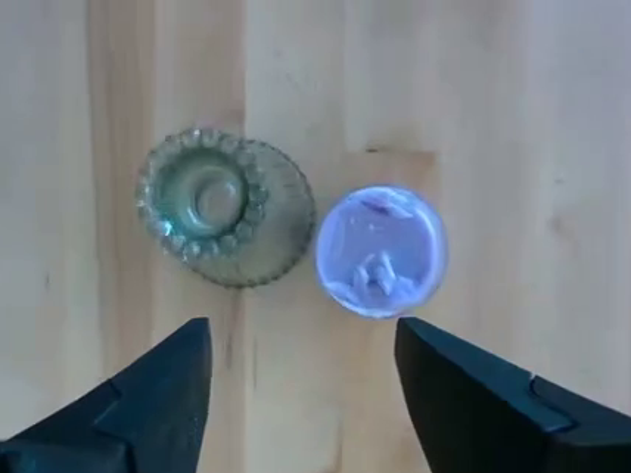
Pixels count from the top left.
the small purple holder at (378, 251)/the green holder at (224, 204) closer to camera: The green holder.
